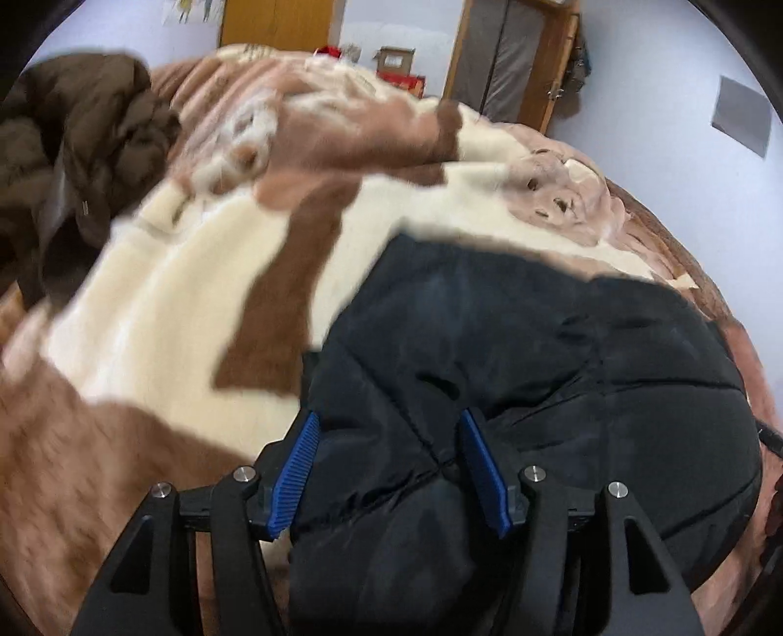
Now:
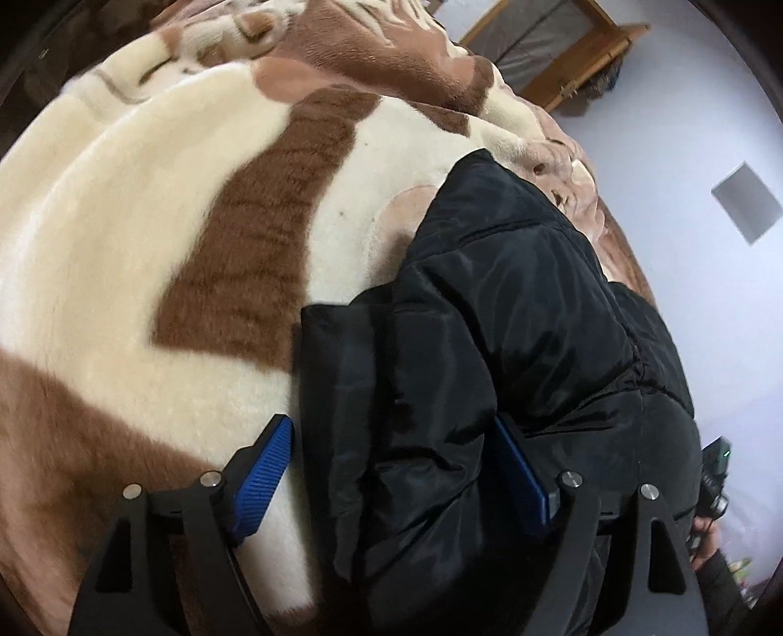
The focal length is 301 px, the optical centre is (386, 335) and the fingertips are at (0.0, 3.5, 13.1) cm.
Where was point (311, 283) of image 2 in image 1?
[314, 337]
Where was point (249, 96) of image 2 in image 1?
[256, 217]
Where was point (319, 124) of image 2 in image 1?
[313, 224]
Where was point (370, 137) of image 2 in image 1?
[355, 220]
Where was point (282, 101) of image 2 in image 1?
[282, 213]
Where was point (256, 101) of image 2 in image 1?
[262, 219]
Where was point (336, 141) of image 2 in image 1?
[327, 233]
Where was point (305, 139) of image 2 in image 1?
[303, 239]
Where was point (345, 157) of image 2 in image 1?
[335, 245]
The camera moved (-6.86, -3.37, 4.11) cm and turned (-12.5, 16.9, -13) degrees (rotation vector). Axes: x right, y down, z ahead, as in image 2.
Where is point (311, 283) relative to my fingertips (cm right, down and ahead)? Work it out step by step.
Same point in image 1: (314, 337)
Lens distortion: small
Without the rotation = (314, 337) rotated by (12.5, -16.9, 13) degrees = (216, 236)
Parallax in x = 216 - 311 = -95 px
Pixels from centre = 216 - 386 = -170 px
Depth = (focal length × move right - pixels from centre × move ahead) / parallax = (301 × (-6.86) - (-170) × 4.11) / (-95) = (-2064.86 - (-698.7)) / (-95) = -1366.16 / (-95) = 14.4 cm
Right of the camera = (x - centre x) × depth / focal length = (311 - 386) × 14.4 / 301 = -3.6 cm
Down from the camera = (y - centre y) × depth / focal length = (283 - 335) × 14.4 / 301 = -2.5 cm
From the fingertips = (right, down, depth) - fingertips = (-3.6, -2.5, 14.4) - (0.0, 3.5, 13.1) = (-3.6, -6.0, 1.3) cm
If I closed now, would that point be between the fingertips? no
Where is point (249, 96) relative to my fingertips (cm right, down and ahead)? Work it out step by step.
Same point in image 1: (256, 217)
Lens distortion: too large to triangulate
Depth by eye ≈ 16.6 cm
Right of the camera ≈ -11.1 cm
Down from the camera ≈ -19.4 cm
From the fingertips = (right, down, depth) - fingertips = (-11.1, -19.4, 16.6) - (0.0, 3.5, 13.1) = (-11.1, -22.9, 3.5) cm
If I closed now, would that point be between the fingertips? no
